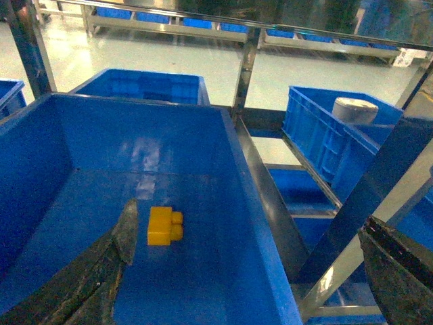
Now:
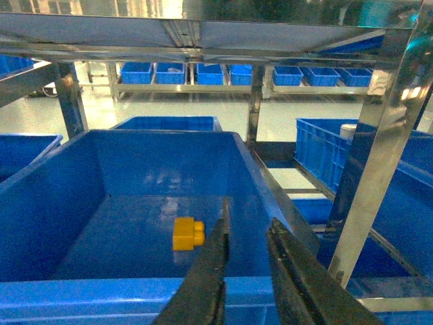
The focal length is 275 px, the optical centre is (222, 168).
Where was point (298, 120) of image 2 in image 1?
[291, 87]
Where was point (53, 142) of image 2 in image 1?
[13, 89]
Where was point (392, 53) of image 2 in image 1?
out of view
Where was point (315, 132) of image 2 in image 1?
[309, 107]
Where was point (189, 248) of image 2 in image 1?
[165, 244]
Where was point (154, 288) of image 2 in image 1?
out of view
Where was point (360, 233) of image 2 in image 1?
[356, 262]
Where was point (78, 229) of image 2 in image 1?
[39, 214]
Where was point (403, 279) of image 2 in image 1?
hidden
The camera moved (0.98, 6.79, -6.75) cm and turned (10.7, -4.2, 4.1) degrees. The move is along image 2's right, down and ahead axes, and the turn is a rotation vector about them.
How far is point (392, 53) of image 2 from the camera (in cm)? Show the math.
Same point in image 1: out of view, so can't triangulate
Estimated depth ~ 24.8 cm
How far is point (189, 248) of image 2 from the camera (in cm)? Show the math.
Same point in image 1: (165, 244)
Lens distortion: small
Corrected for the turn = (165, 244) rotated by (-10.7, 4.2, -4.1) degrees = (190, 305)
Disparity in y = 305 - 248 = 57 px
Pixels from centre = 305 - 168 = 137 px
Depth = (focal length * move down - pixels from centre * move ahead) / disparity = (275 * 6.79 - 137 * (-6.75)) / 57 = (1867.25 - (-924.75)) / 57 = 2792 / 57 = 49.0 cm
